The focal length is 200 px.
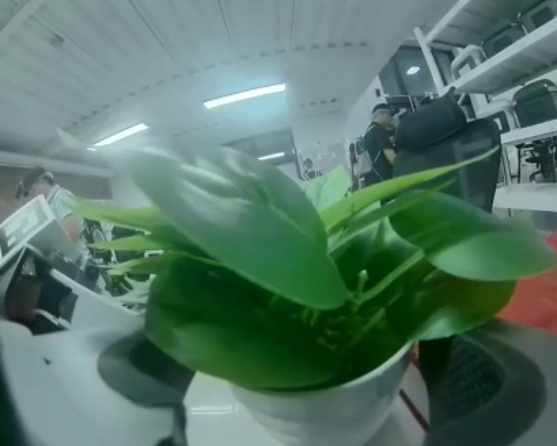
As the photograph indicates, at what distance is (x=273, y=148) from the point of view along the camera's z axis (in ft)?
16.029

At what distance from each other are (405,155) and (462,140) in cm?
30.8

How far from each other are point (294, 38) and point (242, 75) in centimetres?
105.9

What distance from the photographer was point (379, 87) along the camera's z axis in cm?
476.1

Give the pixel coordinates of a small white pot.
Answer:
(328,408)

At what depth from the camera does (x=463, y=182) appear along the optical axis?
49.3 centimetres

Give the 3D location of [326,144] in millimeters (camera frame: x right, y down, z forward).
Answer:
(1162, -1915, 4771)

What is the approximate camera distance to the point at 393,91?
4924 mm

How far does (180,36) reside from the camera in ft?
5.885

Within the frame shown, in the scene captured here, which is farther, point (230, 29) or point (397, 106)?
point (397, 106)

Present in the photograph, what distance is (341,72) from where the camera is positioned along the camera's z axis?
3278 mm

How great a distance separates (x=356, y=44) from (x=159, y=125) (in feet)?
13.371

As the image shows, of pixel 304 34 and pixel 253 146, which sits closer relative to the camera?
pixel 304 34

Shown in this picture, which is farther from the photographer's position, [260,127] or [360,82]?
[260,127]

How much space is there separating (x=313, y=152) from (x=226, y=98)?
2.470 meters

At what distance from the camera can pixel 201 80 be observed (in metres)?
2.828

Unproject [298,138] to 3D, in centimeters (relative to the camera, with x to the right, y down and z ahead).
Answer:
(46.3, -209.3, 484.6)

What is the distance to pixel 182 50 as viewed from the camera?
206.2 cm
